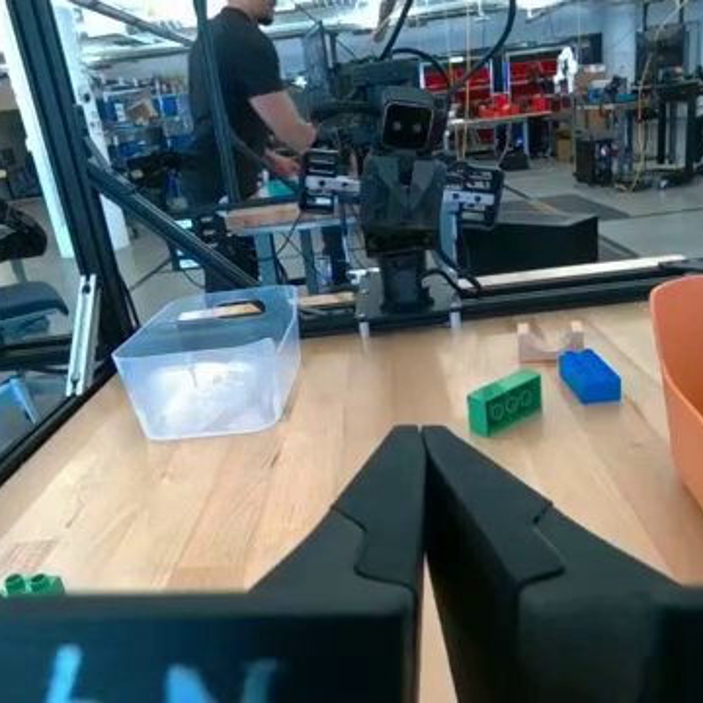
Query: Along the direction of approach, how far does the blue block at (588, 373) lie ahead of the tips?
Result: Estimated 387 millimeters.
Query: The blue block at (588, 373), relative to the gripper: left side or right side?
Result: Looks like right.
Query: Would a move to the left bring the gripper in line with the green block at (506, 401)?
Result: no
